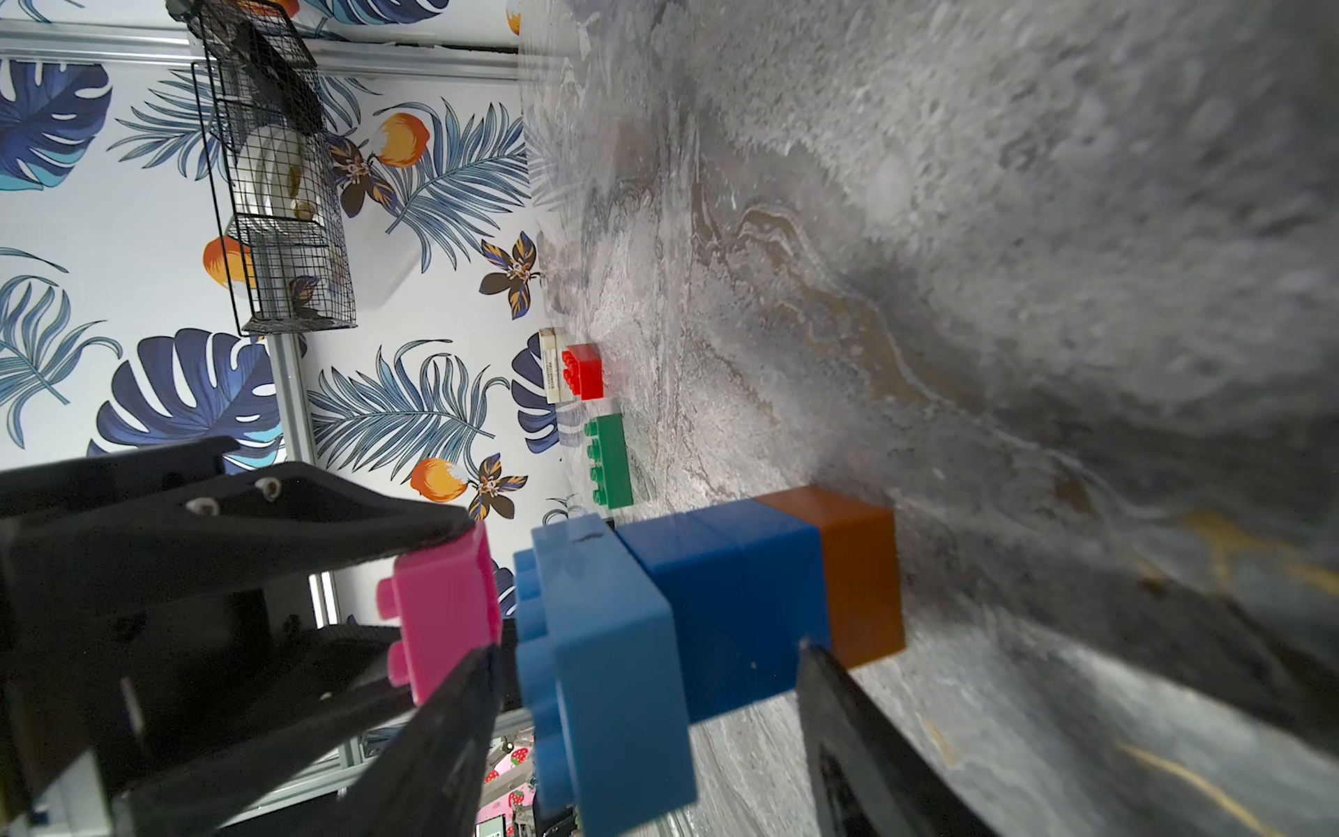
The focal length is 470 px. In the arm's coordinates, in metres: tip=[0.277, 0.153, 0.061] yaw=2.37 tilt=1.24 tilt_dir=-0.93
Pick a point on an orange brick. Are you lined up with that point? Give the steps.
Orange brick: at (859, 572)
Spot straight below the gripper: (882, 609)
Offset right in the picture: about 0.002 m
Offset up in the picture: about 0.015 m
Picture right, in the arm's axes = (cos(yaw), sin(yaw)) = (cos(2.37), sin(2.37)) = (-0.717, 0.697)
Picture up, in the arm's axes = (-sin(yaw), cos(yaw)) = (-0.697, -0.717)
Move = offset right * picture right + offset up * picture up = 0.002 * (-0.717, 0.697) + 0.015 * (-0.697, -0.717) = (-0.012, -0.009) m
Target = tip + move = (0.277, 0.153) + (-0.012, -0.009) = (0.265, 0.144) m
Distance to move = sqrt((-0.012)^2 + (-0.009)^2) = 0.015 m
Lined up (within 0.02 m)? 0.015 < 0.02, so yes
